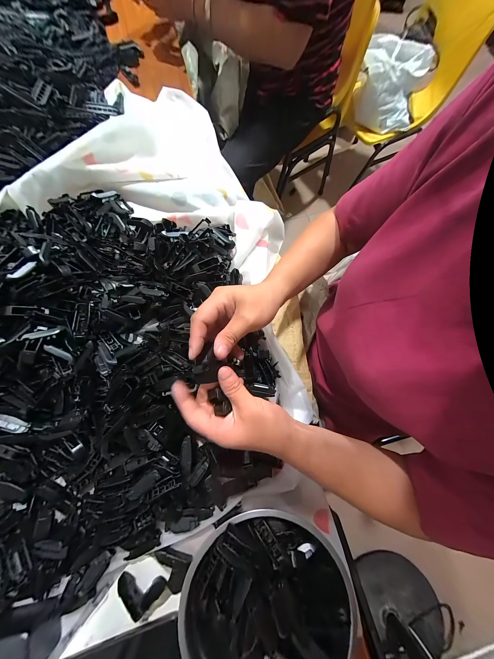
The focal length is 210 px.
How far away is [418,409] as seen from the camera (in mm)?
196

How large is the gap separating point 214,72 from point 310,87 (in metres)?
0.368

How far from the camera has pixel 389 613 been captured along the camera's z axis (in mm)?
718

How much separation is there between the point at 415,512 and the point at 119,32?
47.76 inches

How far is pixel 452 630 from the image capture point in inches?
27.77

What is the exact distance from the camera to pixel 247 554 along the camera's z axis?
248 millimetres

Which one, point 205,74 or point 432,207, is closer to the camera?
point 432,207

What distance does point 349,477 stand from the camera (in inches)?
9.20

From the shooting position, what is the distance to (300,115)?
0.651 meters

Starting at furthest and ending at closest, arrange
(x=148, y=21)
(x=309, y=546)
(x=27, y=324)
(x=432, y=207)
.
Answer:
(x=148, y=21) → (x=27, y=324) → (x=309, y=546) → (x=432, y=207)

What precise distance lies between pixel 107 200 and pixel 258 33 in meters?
0.525

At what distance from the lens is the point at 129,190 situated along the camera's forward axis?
17.02 inches

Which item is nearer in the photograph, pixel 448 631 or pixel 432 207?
pixel 432 207

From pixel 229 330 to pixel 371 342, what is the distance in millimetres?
158

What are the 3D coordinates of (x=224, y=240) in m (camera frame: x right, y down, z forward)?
(-0.042, -0.165, 0.389)

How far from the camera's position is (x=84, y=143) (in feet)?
1.265

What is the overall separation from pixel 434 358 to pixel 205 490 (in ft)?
1.097

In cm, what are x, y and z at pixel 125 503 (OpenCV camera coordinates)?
(-16.5, 23.5, 28.4)

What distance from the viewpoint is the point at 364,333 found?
24.3 cm

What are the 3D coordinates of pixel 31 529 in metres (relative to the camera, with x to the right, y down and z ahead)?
(-0.288, 0.267, 0.281)

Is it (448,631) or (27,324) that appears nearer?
(27,324)

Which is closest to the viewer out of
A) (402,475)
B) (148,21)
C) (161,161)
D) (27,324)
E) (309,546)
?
(402,475)

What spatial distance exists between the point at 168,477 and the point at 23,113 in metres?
0.696
